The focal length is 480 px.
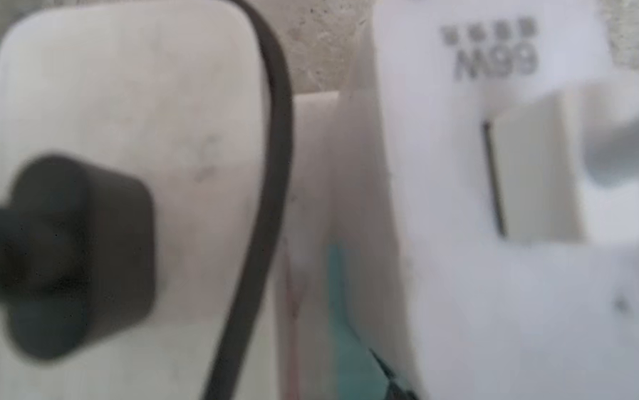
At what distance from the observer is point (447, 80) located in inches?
2.63

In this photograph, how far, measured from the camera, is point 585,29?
0.232 feet

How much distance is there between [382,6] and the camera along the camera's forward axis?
0.067 metres

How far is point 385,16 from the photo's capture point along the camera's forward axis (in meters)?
0.067

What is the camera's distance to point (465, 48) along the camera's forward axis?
68mm

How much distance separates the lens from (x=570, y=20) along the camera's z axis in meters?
0.070

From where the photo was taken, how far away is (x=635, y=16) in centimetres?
14.9

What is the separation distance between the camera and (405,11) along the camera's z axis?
0.067m
